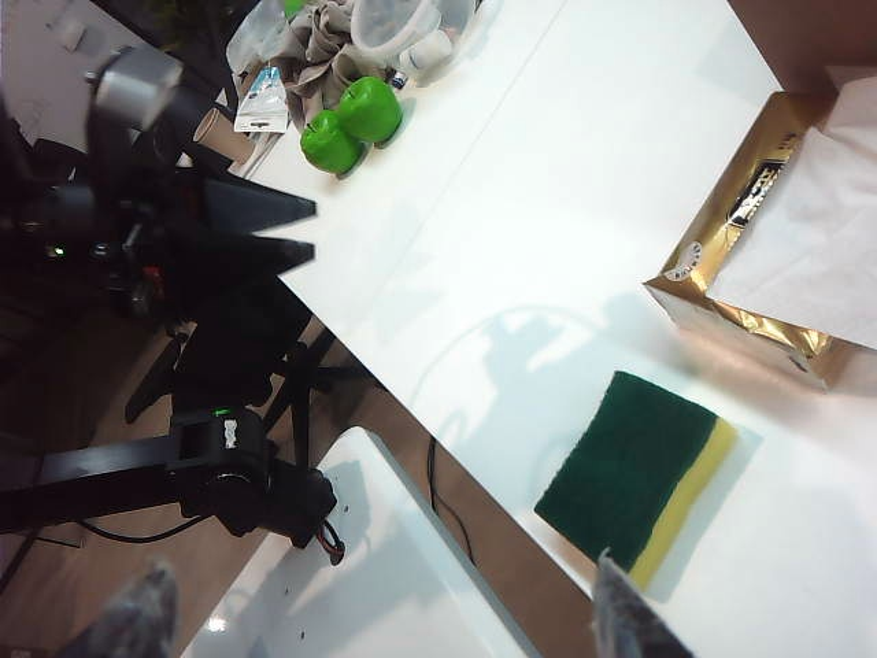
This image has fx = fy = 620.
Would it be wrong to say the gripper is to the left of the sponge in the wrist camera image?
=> no
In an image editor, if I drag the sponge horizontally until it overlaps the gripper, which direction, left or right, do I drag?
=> left
